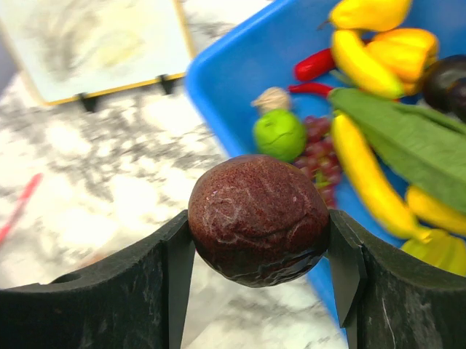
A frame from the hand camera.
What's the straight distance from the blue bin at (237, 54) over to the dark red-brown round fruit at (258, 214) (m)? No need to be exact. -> 0.31 m
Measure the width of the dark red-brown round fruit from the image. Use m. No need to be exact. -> 0.05 m
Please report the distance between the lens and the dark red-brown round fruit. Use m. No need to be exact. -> 0.12 m
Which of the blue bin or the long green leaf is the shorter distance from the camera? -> The long green leaf
